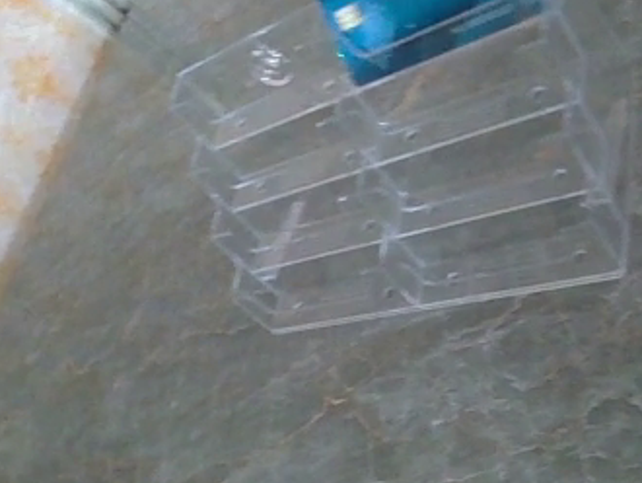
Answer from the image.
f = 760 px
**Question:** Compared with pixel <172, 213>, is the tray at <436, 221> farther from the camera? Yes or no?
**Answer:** no

